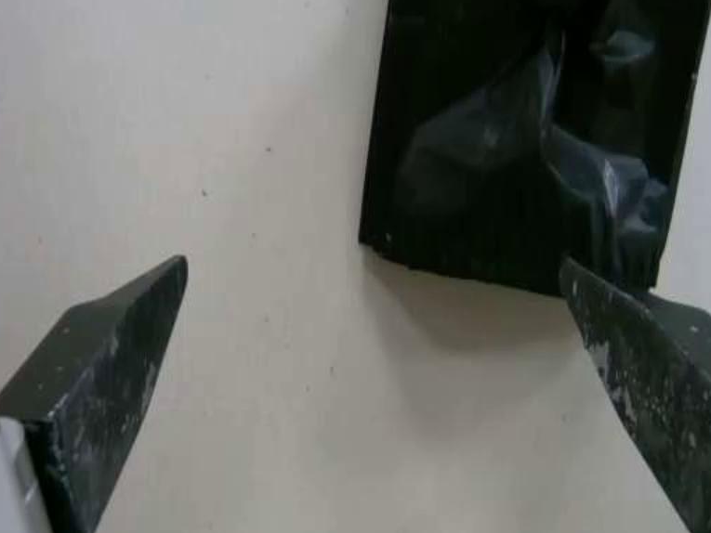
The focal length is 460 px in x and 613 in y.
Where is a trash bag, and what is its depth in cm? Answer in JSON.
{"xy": [540, 59], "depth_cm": 39.3}
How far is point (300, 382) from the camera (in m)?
0.501
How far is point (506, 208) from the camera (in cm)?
41.8
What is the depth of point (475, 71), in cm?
39.5
